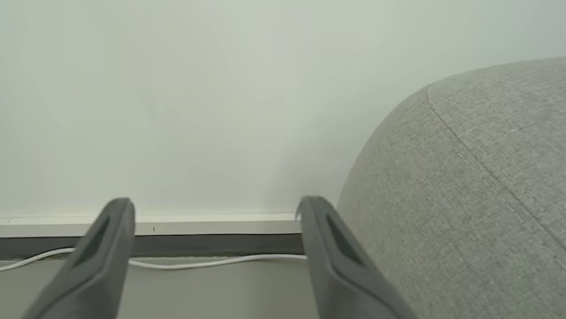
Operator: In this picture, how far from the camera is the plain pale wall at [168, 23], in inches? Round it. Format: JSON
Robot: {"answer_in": 15}
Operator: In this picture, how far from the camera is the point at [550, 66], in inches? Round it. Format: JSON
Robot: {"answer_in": 10}
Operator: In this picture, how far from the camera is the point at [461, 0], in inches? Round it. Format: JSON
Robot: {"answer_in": 16}
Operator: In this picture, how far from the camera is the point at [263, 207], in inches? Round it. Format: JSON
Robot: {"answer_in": 20}
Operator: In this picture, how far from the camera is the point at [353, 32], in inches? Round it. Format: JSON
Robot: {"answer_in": 16}
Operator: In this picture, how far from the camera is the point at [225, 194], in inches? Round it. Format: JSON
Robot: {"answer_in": 20}
